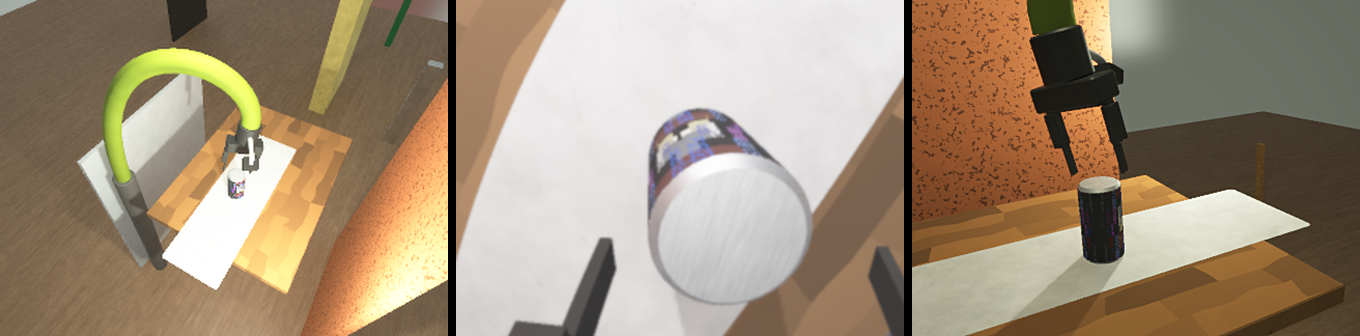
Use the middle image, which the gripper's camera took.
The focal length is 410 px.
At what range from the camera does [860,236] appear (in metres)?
0.297

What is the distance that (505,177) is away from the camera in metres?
0.265

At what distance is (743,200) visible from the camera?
14.9cm

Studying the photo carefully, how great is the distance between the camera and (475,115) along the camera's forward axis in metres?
0.251

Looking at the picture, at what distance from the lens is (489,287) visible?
28.8 cm

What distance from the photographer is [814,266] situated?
30.2cm

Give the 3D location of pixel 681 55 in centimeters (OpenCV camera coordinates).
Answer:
(0.1, -7.0, 25.1)

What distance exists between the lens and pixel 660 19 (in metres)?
0.244

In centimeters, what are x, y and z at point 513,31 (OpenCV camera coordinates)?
(-10.6, -8.8, 23.8)

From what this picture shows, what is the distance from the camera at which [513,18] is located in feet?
0.774

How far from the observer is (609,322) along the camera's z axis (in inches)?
11.94
